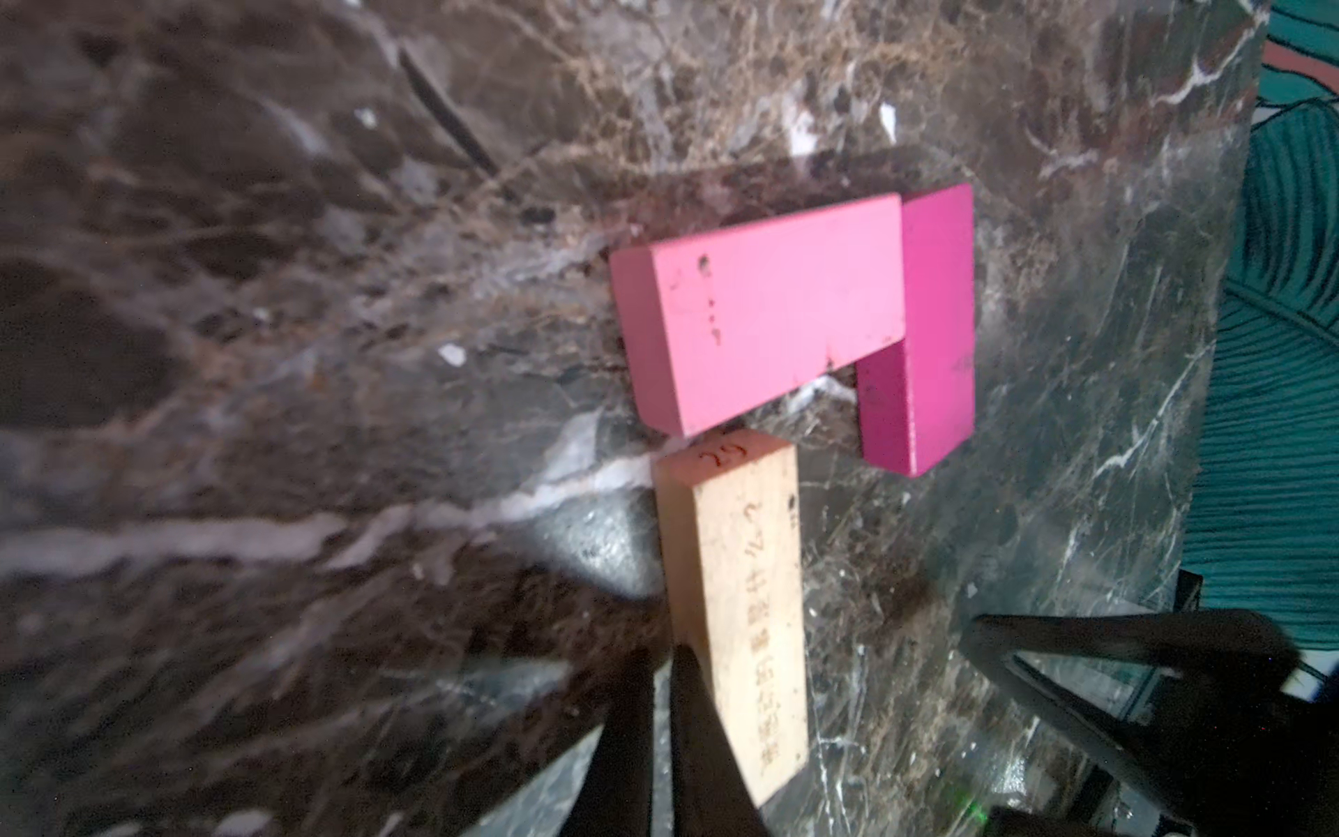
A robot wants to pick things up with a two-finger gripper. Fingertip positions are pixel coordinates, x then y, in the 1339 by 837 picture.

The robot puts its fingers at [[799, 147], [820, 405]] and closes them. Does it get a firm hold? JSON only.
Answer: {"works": true}

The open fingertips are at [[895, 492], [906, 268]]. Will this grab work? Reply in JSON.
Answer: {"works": false, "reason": "finger_hits_object"}

